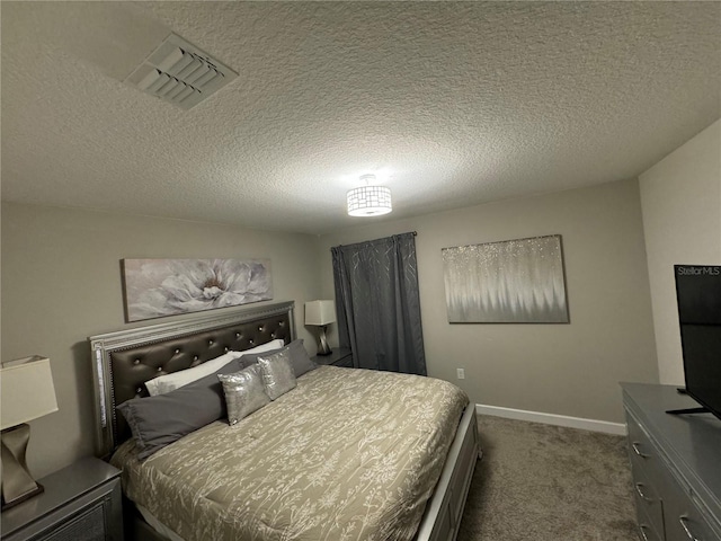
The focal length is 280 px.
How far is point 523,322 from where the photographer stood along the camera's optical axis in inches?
113

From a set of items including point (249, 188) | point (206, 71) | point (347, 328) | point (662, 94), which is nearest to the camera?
point (206, 71)

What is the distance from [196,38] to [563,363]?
344 centimetres

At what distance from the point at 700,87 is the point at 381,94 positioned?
1288 millimetres

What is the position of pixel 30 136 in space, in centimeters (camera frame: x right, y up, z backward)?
(-126, 51, -109)

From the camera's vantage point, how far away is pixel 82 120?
102cm

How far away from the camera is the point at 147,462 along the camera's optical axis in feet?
5.34

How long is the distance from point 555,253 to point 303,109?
266 cm

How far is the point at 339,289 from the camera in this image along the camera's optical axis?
389 cm

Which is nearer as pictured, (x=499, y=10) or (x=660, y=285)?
(x=499, y=10)

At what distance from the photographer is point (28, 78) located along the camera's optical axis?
0.80 m

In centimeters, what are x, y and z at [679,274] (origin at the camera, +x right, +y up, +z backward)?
(149, -2, -133)

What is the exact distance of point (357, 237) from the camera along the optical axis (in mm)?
3775

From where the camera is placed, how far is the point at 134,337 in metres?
2.08

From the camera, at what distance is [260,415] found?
6.79ft

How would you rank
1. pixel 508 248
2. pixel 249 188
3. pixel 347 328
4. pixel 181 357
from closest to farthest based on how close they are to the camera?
pixel 249 188
pixel 181 357
pixel 508 248
pixel 347 328

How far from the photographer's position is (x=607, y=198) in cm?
250

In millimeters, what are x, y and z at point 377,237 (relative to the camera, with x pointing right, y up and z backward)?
(224, 426, -3631)

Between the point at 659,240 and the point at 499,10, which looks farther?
the point at 659,240

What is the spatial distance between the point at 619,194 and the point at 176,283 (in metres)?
3.90

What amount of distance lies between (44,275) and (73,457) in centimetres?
117

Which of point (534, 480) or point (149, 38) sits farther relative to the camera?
point (534, 480)

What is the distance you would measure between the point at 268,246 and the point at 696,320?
3380 mm
